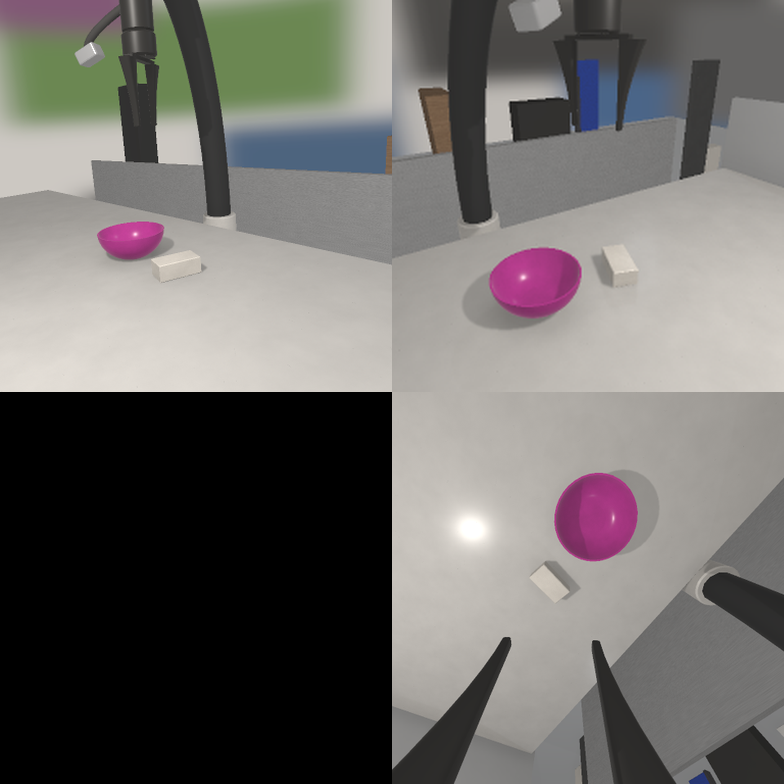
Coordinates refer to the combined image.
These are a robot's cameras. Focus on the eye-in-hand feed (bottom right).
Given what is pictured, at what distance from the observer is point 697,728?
0.52m

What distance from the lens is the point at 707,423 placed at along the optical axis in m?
0.33

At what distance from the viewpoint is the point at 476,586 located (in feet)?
1.24

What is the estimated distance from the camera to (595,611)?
0.44 metres

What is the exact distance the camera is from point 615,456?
0.33 m

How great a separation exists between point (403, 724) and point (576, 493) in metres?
0.78

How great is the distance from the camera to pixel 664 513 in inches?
14.69

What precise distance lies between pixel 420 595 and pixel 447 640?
13.1 cm

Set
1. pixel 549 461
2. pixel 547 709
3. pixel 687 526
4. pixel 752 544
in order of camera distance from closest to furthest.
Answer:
pixel 549 461 → pixel 687 526 → pixel 547 709 → pixel 752 544

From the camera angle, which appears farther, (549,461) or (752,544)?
(752,544)

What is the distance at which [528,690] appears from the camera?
0.51 m

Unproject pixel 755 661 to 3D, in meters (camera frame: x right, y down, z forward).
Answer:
(0.386, 0.174, 0.494)

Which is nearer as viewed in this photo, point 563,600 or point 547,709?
point 563,600

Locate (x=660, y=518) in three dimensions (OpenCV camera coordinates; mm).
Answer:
(133, -132, 376)

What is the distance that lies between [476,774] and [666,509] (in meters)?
0.84

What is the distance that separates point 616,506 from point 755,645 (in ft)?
1.59

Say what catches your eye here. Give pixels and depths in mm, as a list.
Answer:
- bowl (595, 517): 355 mm
- block (549, 582): 364 mm

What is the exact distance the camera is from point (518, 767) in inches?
22.64
